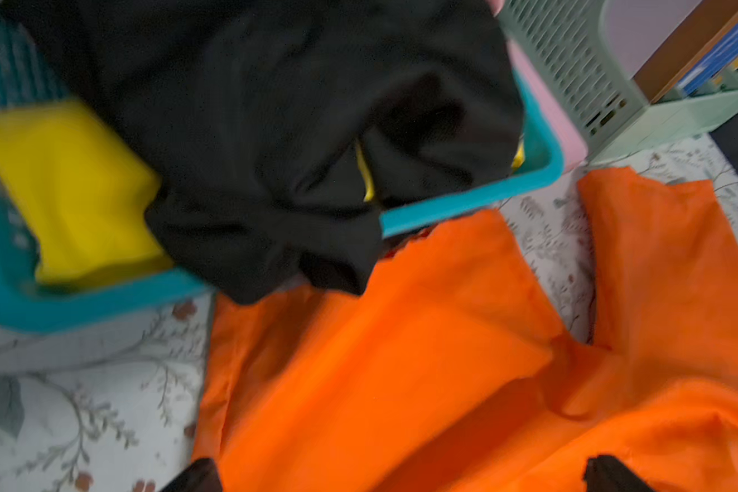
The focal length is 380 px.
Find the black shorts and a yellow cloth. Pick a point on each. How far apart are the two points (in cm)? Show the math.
Black shorts: at (270, 102), depth ~ 15.9 cm
Yellow cloth: at (67, 188), depth ~ 16.1 cm
Offset in the image plane ~ 9.4 cm
Depth offset = 16.1 - 15.9 = 0.2 cm
Total distance = sqrt(offset in the image plane**2 + depth offset**2) = sqrt(9.4**2 + 0.2**2) = 9.4 cm
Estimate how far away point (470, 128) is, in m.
0.21
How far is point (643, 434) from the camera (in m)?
0.32
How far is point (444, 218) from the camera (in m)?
0.24
